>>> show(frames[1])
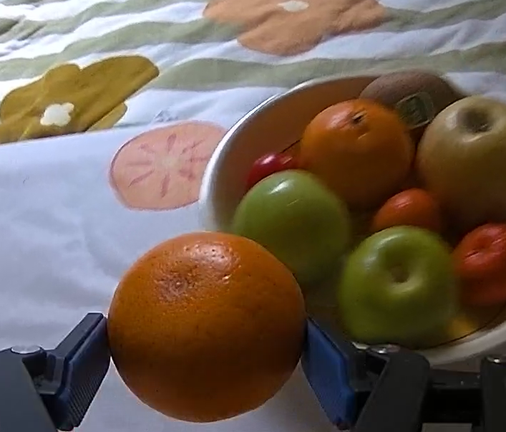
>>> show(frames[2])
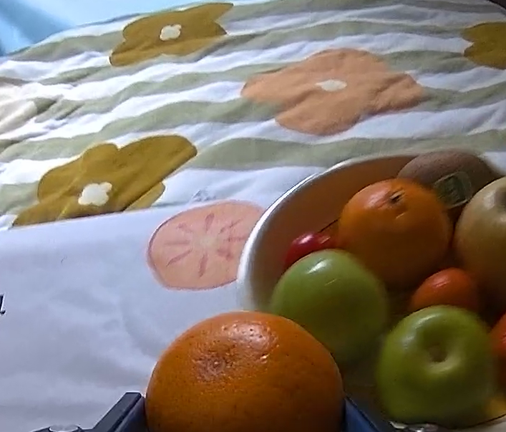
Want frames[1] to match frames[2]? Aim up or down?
Up.
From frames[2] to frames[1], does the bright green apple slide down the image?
No.
